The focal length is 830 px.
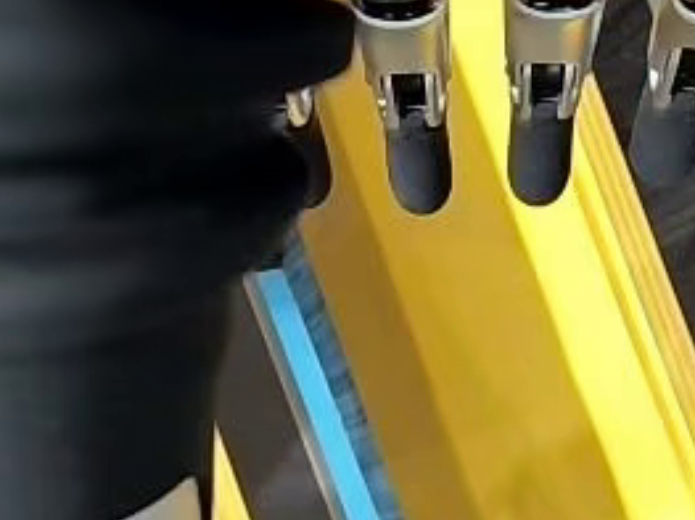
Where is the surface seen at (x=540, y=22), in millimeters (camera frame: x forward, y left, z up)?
(144, -34, 41)

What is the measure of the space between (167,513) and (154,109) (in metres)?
0.035

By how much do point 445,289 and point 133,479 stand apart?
2.199ft

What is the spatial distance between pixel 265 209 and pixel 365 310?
0.798 meters

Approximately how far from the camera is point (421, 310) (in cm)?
76.8

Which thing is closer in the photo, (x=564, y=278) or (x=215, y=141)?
(x=215, y=141)

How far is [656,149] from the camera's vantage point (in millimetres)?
166

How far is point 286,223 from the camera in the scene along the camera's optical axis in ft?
0.223

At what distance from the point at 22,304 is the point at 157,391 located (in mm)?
13

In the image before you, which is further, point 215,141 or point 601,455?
point 601,455

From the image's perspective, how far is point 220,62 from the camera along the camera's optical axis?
0.057 meters

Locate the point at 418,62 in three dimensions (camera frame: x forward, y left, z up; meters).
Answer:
(0.155, -0.013, 0.036)

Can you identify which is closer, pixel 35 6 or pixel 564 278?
pixel 35 6

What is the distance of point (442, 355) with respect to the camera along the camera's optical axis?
75.3cm

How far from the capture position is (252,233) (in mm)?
65

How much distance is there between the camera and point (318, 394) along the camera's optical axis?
1.249m

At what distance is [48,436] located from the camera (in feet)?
0.210

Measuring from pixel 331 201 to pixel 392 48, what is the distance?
0.724m

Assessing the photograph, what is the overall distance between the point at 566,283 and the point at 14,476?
0.553 meters

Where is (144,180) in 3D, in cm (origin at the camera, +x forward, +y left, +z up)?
(5.8, 1.3, 0.5)

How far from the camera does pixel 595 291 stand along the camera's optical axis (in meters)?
0.562
